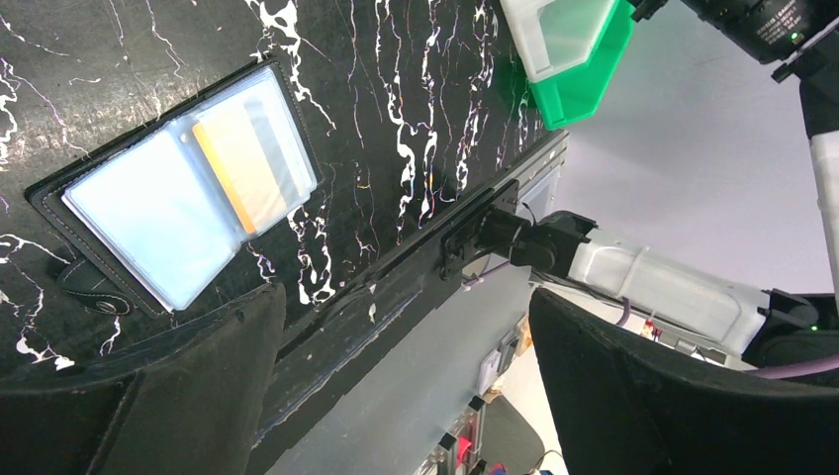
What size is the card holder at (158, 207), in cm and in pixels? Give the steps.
Physical size ≈ 15.3 cm
Edge pixels: (88, 259), (306, 137)
Size in the image = √((306 - 88)² + (259 - 137)²) = 250 px
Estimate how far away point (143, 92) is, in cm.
22.5
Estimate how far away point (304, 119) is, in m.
0.31
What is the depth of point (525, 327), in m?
1.01
